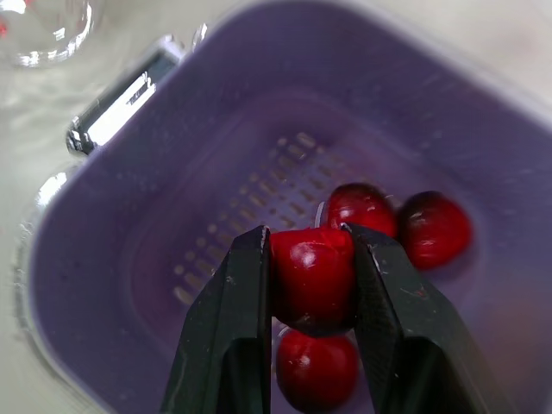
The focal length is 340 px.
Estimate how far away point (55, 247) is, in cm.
11.7
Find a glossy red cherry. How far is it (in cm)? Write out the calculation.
Position in the image: (434, 224)
Opposite edges: (417, 195), (450, 261)
Apparent size = √((450 - 417)² + (261 - 195)²) = 74 px
Physical size ≈ 3.0 cm
Depth = focal length · physical size / apparent size = 340 · 3.0 / 74 = 13.8 cm
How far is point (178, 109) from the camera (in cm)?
13.0
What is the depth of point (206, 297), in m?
0.07
